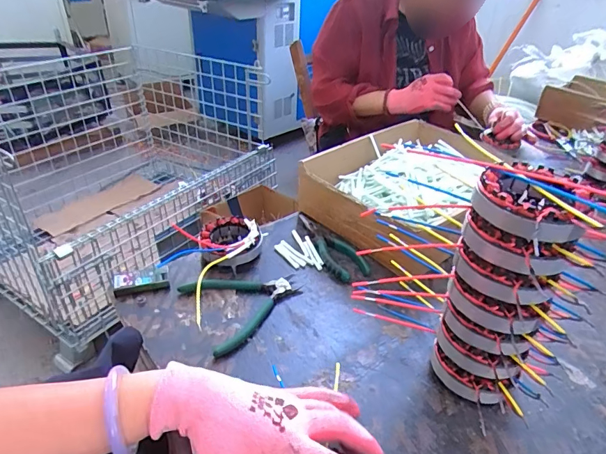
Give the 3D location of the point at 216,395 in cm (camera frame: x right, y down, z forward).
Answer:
(-6.5, 12.6, 31.7)

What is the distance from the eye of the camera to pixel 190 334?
0.482 m

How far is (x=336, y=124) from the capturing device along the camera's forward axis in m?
1.167

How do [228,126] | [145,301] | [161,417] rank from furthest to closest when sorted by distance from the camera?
[228,126], [145,301], [161,417]

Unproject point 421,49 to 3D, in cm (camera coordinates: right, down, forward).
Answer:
(29.9, -44.8, 106.2)

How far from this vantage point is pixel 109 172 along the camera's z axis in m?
1.645

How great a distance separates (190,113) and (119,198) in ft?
1.468

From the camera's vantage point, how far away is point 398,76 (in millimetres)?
1060

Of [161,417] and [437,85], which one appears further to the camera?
[437,85]

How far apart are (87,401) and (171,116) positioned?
1660 mm

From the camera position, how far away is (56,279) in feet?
3.050

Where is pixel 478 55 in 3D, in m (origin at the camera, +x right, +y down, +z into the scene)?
(0.469, -0.460, 1.131)

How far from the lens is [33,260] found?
2.965 feet

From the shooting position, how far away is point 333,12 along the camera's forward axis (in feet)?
3.325

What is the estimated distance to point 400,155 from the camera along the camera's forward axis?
0.743 metres

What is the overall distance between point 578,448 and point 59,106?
172.9 cm

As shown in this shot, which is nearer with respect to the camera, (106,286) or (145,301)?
(145,301)

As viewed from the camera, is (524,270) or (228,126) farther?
(228,126)

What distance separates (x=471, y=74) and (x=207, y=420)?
3.810ft

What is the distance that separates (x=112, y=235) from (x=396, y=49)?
2.722 ft

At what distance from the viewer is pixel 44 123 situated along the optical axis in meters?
1.571

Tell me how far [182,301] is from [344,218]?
0.252m

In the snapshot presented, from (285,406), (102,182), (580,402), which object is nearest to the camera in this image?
(285,406)
